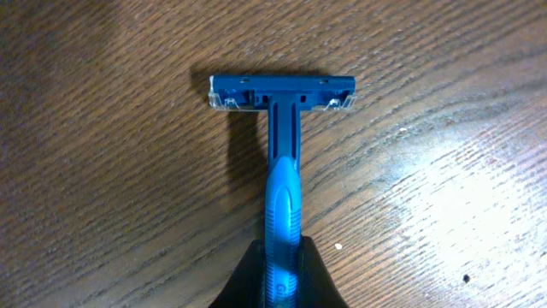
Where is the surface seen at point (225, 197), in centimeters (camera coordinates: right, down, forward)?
(-1.6, 1.5, 9.7)

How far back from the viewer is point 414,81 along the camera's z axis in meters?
0.09

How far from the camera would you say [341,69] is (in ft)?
0.30

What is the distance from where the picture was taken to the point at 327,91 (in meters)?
0.09

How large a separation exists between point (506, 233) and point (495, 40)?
69 mm

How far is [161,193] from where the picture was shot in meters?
0.10

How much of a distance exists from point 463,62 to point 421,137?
0.03m

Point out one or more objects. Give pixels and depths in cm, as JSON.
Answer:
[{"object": "blue razor", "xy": [282, 162], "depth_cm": 8.3}]

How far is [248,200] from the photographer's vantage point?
97 mm

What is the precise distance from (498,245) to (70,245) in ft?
0.51

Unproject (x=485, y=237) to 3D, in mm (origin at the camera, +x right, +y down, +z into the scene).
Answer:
(80, 31, 102)

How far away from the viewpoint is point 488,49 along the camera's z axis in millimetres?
91

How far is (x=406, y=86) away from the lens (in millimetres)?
93

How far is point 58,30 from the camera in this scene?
87 millimetres

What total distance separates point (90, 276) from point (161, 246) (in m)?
0.03
